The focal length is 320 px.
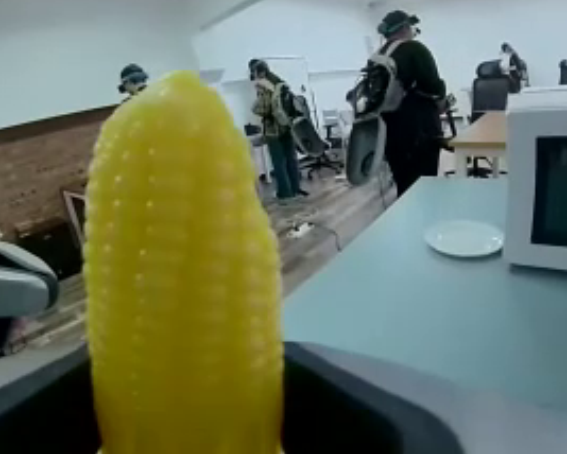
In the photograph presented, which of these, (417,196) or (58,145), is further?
(58,145)

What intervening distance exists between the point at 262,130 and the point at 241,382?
11.514 feet

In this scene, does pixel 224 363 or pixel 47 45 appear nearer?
pixel 224 363

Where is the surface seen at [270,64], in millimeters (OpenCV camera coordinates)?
(-100, -2218, 4085)

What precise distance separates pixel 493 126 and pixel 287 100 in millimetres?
1994

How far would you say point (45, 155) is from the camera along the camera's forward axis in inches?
89.83

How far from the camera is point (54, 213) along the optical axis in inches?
95.30

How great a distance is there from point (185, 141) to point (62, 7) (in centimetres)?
340.4

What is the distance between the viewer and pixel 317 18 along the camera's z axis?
4.919m

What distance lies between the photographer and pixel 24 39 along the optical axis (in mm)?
1852

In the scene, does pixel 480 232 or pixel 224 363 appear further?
pixel 480 232

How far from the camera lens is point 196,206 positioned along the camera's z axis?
0.058 meters

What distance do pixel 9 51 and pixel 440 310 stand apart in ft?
10.550

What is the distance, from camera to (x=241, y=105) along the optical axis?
12.599ft

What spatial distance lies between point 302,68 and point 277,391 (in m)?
5.211

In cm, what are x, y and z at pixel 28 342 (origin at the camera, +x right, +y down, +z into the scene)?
(-148.4, 76.9, 151.8)

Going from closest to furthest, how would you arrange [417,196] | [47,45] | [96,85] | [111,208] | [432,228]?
[111,208], [432,228], [417,196], [47,45], [96,85]

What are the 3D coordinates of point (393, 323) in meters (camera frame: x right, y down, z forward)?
(0.160, 0.138, 0.466)

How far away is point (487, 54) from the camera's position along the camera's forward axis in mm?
5269

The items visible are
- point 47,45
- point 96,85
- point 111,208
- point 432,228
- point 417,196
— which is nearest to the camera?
point 111,208

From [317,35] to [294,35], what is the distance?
67.7 cm

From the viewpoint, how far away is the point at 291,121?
3.238 m

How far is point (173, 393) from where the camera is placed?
6.2cm
